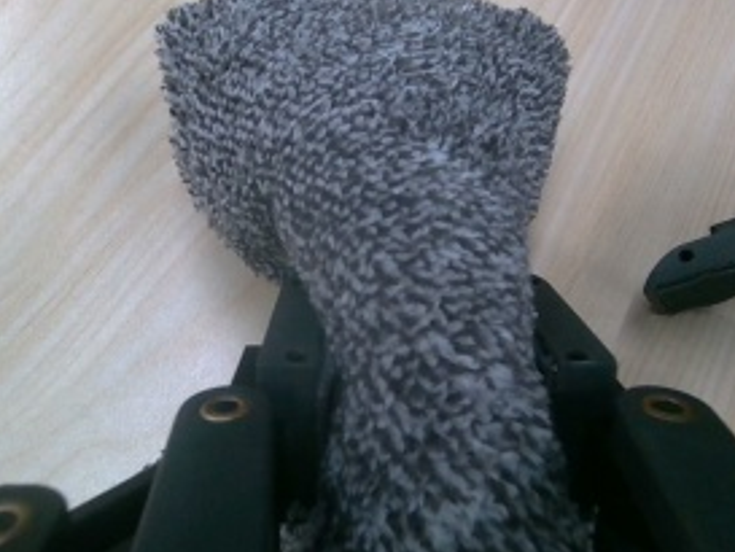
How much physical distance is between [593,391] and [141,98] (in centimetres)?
13.6

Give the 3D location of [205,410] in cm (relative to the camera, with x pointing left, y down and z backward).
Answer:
(2.0, 1.7, -7.1)

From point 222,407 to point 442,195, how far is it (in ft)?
0.134

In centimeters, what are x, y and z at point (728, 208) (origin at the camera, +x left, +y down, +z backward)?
(-10.5, -2.0, -17.2)

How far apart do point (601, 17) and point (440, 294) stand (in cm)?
16.6

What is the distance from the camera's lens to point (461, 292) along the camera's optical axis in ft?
0.243

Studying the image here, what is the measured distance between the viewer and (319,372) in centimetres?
7.6

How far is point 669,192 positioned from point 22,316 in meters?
0.173

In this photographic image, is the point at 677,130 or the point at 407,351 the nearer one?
the point at 407,351

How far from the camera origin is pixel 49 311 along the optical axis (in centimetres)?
13.1

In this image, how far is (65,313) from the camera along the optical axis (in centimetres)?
13.1

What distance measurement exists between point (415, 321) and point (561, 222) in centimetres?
10.3

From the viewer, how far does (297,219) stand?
8.7 cm

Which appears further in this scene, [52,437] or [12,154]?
[12,154]

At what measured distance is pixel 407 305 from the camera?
7.3 centimetres

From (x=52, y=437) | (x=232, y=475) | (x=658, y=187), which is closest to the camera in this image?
(x=232, y=475)

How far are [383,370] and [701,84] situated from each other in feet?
0.573

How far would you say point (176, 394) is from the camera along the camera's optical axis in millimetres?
128

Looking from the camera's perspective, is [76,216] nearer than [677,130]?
Yes

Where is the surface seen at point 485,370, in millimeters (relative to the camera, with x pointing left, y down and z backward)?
(-14, 11, -69)

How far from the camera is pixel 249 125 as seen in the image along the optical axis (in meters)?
0.093

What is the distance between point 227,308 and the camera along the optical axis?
137 mm

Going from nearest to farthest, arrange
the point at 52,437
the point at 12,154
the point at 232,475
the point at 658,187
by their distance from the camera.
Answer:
the point at 232,475 < the point at 52,437 < the point at 12,154 < the point at 658,187
